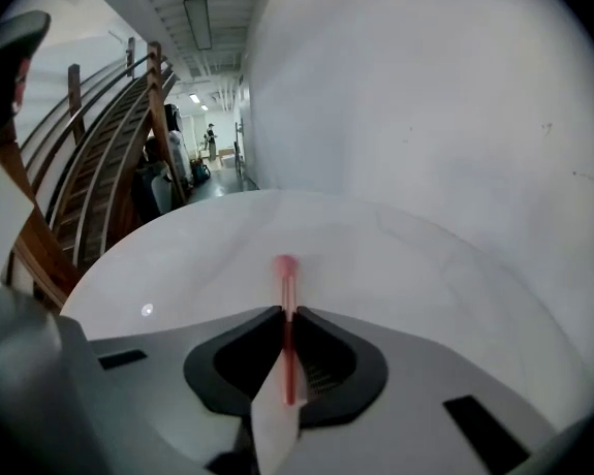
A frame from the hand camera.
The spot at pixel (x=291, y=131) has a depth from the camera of 30.8 inches.
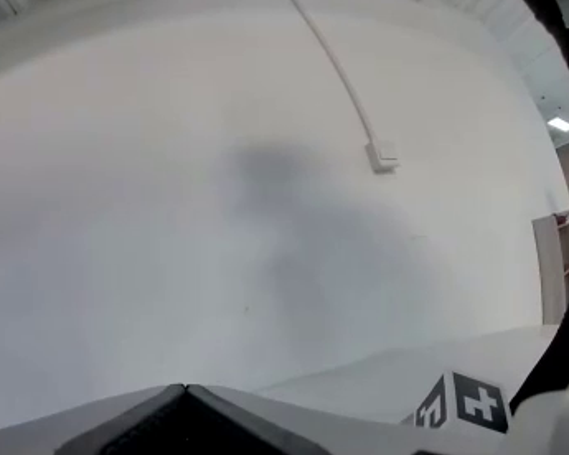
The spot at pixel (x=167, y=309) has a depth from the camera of 21.8 inches.
